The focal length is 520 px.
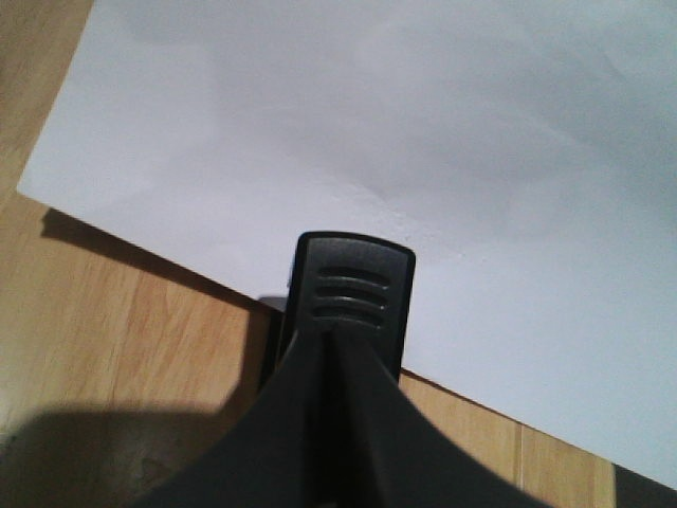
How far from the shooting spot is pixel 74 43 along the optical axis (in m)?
0.257

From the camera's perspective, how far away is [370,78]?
0.236m

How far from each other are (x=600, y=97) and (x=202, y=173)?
0.618 feet

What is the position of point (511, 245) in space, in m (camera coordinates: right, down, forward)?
(0.082, 0.005, 0.226)

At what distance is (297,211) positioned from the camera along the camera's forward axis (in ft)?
0.690

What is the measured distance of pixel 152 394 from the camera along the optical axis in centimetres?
19.2

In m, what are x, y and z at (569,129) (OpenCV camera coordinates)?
(0.115, -0.048, 0.242)

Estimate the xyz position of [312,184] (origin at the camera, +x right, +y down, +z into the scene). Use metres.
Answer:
(-0.003, -0.020, 0.213)

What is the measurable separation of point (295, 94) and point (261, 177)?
0.142 feet

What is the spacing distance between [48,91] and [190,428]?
0.167m

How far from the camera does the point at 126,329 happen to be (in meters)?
0.200

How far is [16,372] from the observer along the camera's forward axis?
7.50 inches

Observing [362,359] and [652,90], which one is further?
[652,90]

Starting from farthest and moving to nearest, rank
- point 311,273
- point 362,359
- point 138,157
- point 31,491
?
point 138,157 → point 31,491 → point 311,273 → point 362,359

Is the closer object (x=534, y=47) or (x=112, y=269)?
(x=112, y=269)

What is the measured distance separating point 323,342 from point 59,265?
144 mm

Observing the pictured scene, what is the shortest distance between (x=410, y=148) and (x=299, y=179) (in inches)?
2.04

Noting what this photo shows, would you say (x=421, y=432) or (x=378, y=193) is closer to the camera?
(x=421, y=432)

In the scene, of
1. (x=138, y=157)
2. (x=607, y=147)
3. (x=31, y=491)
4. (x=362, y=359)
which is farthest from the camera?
(x=607, y=147)

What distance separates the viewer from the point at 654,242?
0.226 m

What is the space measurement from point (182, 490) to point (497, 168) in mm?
204

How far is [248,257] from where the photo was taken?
20.1 cm

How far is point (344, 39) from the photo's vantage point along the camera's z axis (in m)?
0.241
